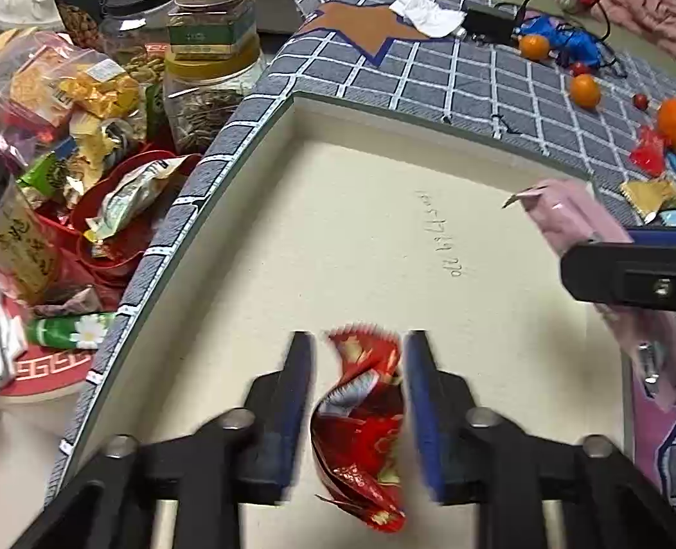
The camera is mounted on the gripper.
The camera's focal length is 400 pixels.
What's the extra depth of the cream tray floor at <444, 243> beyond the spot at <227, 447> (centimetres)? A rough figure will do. ~14 cm
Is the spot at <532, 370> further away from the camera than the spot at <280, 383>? yes
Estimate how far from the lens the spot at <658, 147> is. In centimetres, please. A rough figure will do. ~28 cm
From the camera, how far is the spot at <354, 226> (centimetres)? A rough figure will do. ~22 cm
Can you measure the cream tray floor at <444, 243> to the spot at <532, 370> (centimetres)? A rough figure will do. ~8 cm
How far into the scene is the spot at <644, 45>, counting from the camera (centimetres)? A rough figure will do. ~80 cm
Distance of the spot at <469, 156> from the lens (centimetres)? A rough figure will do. ~23 cm
